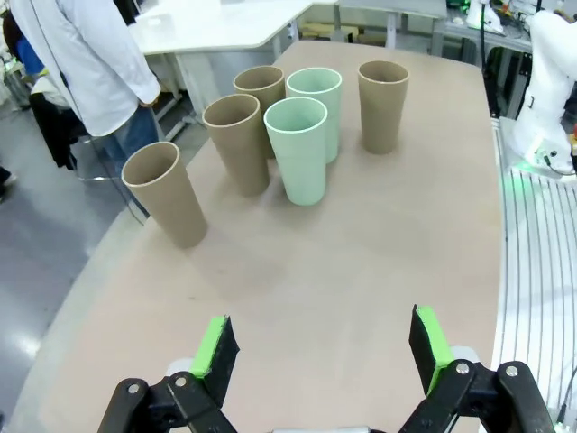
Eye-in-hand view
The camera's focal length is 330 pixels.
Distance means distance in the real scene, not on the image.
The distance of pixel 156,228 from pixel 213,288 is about 17.4 centimetres.
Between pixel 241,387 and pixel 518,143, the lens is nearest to pixel 241,387.
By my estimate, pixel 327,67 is 83.3 centimetres from the camera.
